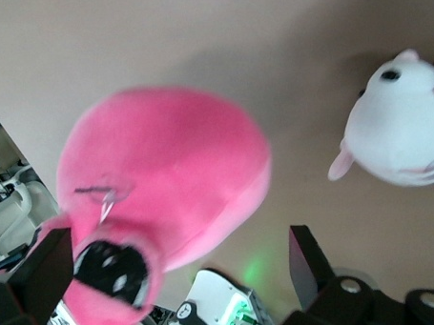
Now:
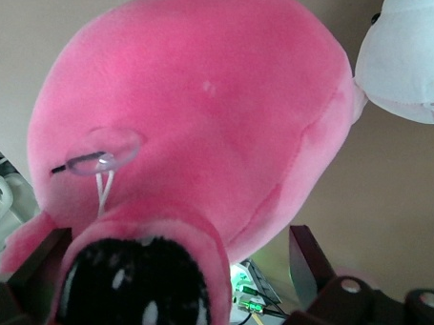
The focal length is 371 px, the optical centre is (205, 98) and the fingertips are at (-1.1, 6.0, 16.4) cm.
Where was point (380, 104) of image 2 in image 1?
[362, 162]
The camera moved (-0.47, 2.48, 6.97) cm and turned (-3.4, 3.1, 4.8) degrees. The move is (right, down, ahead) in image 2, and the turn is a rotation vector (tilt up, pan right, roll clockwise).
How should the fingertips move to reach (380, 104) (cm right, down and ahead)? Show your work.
In image 1: (362, 162)
Lens distortion: small
Corrected for the turn = (362, 162) rotated by (3.4, -3.1, -4.8) degrees = (342, 126)
Shift in x = 342 - 380 = -38 px
Pixels from centre = 342 - 205 = 137 px
Depth = (focal length * move right - pixels from centre * move ahead) / shift = (371 * (-0.47) - 137 * 6.97) / (-38) = (-174.37 - 954.89) / (-38) = -1129.26 / (-38) = 29.7 cm
Right of the camera = (x - centre x) * depth / focal length = (380 - 205) * 29.7 / 371 = 14.0 cm
Down from the camera = (y - centre y) * depth / focal length = (104 - 98) * 29.7 / 371 = 0.5 cm
From the fingertips = (right, down, depth) - fingertips = (14.0, 0.5, 29.7) - (-1.1, 6.0, 16.4) = (15.1, -5.5, 13.3) cm
Between the fingers? no
